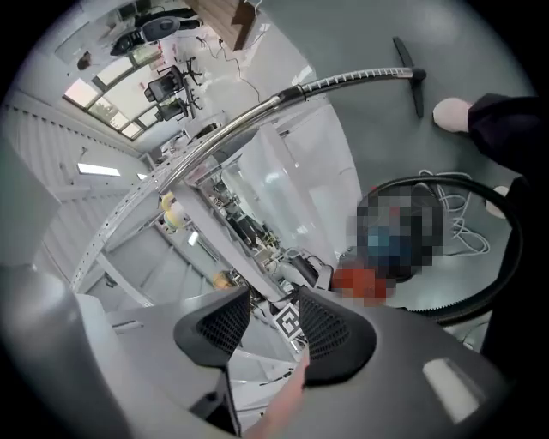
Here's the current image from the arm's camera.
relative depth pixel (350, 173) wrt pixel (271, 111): 20.6in
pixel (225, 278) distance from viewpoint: 24.8in
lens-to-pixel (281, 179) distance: 21.4in
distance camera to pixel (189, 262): 36.3in
